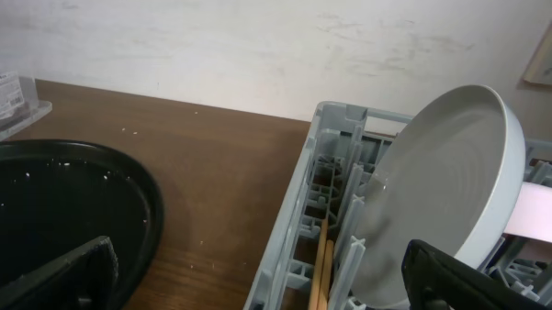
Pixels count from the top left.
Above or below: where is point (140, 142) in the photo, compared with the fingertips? Above
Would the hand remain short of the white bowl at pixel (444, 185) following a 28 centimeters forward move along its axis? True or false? False
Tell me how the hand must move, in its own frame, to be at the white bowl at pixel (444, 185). Right by 14.7 centimeters, down by 5.4 centimeters and forward by 12.5 centimeters
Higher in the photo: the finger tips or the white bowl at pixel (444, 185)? The white bowl at pixel (444, 185)
